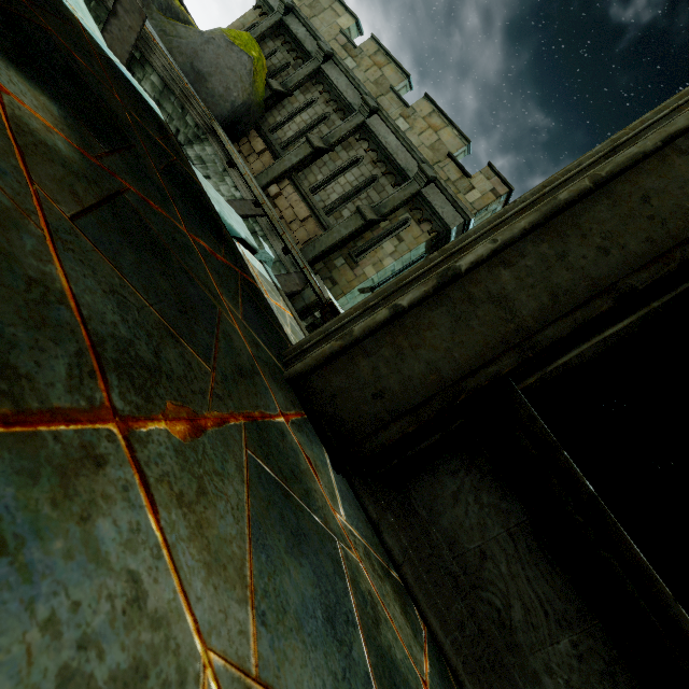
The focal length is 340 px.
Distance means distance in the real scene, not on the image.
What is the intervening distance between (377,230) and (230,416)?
11.3 m

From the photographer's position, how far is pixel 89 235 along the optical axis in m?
0.98

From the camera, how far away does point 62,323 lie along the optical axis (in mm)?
707

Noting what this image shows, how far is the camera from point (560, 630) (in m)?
1.58

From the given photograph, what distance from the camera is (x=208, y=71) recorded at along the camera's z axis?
11.6 meters

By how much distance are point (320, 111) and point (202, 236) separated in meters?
13.6

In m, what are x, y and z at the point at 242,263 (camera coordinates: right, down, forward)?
(-0.77, -0.61, 2.61)

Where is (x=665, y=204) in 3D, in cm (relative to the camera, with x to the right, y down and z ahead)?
(153, -67, 164)

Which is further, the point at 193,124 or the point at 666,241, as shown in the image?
the point at 193,124

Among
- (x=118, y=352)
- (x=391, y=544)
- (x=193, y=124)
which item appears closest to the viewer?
(x=118, y=352)

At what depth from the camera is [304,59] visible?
44.5ft

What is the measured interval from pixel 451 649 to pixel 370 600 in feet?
1.97

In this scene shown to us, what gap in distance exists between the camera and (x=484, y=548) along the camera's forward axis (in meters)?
1.70

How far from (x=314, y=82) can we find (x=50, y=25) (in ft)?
46.6

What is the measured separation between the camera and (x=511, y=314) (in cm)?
170

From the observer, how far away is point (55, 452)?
55 cm

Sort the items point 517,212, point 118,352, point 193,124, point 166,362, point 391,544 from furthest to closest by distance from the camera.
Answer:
point 193,124
point 517,212
point 391,544
point 166,362
point 118,352

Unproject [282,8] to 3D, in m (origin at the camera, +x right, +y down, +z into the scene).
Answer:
(-2.48, -13.47, 13.79)

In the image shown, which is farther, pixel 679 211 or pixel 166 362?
pixel 679 211

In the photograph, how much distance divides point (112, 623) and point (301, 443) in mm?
1063

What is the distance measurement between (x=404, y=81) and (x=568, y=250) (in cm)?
1386

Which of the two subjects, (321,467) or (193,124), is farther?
(193,124)

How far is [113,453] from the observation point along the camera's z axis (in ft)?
2.10
